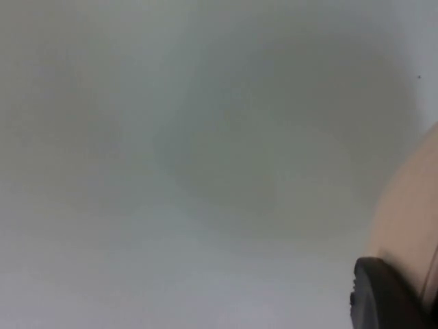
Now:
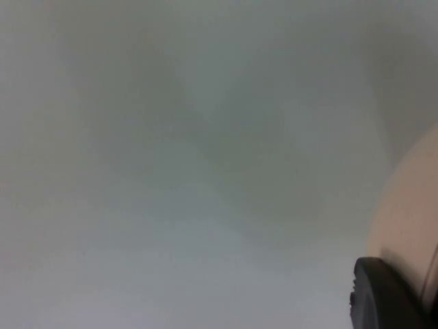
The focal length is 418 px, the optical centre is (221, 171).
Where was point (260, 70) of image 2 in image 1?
[152, 38]
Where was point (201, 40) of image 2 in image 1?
out of view
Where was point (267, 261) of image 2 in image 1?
[154, 257]
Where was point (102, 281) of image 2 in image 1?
out of view
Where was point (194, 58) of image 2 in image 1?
[72, 15]
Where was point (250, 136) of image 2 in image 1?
[138, 112]
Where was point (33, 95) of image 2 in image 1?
out of view
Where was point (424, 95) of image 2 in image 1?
[322, 81]
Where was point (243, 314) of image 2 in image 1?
[125, 319]
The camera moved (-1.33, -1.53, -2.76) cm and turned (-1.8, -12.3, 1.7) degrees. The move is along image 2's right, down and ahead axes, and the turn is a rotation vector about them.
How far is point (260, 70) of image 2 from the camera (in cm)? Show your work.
Same point in image 1: (152, 38)
Lens distortion: small
Corrected for the turn = (152, 38) rotated by (1.8, 12.3, -1.7) degrees = (238, 26)
Parallax in y = 26 - 70 = -44 px
Pixels from centre = 26 - 171 = -145 px
Depth = (focal length × move down - pixels from centre × move ahead) / parallax = (418 × (-1.53) - (-145) × (-2.76)) / (-44) = (-639.54 - 400.2) / (-44) = -1039.74 / (-44) = 23.6 cm
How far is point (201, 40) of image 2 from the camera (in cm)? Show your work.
Same point in image 1: out of view, so can't triangulate
Depth ≈ 23.7 cm
